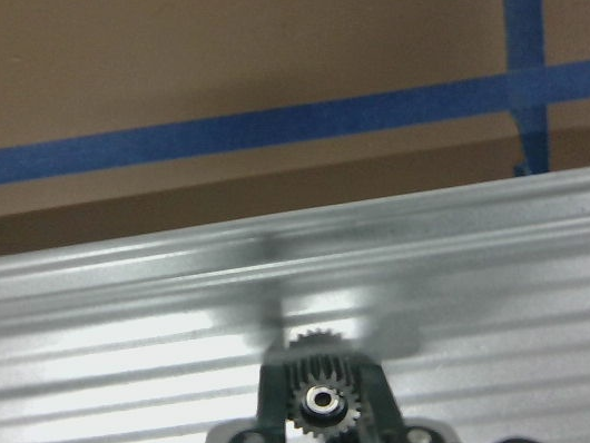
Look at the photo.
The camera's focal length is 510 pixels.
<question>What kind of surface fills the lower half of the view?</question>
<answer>Shiny, ribbed silver metal</answer>
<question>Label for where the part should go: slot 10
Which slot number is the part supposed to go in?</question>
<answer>Slot 10</answer>
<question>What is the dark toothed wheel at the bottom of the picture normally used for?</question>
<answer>Passing on turning motion in machines</answer>
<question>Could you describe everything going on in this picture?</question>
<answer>A dark gripper at the bottom edge holds a small black gear with a shiny ring in its center. Below it is a ribbed silver metal surface that shows a blurry reflection. Beyond the metal is a brown surface marked with strips of blue tape.</answer>
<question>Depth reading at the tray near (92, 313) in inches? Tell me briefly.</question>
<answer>Around 5.9 in.</answer>
